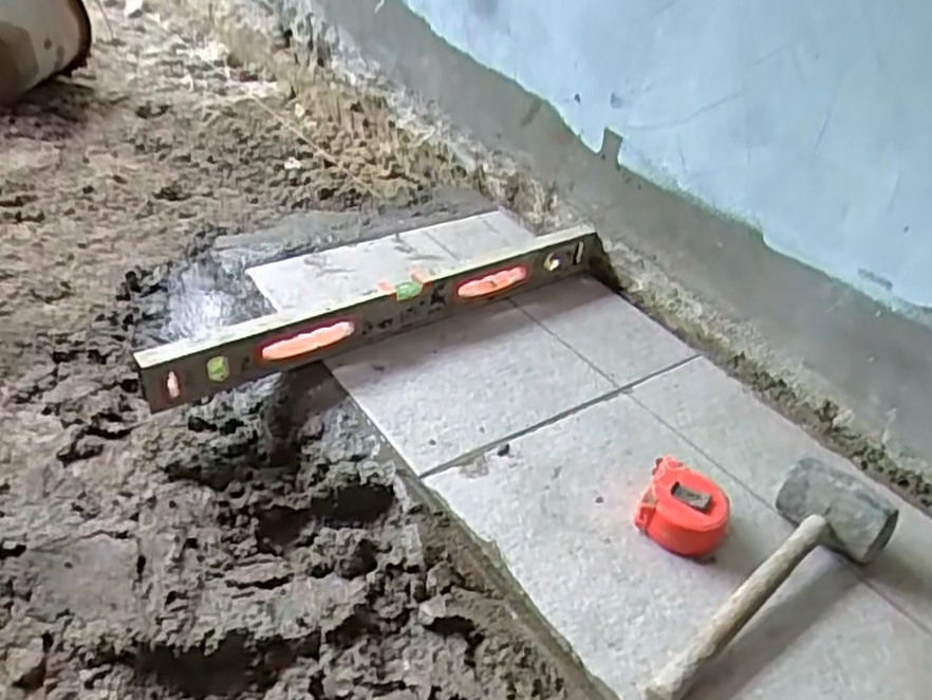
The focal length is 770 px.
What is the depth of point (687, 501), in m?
0.663
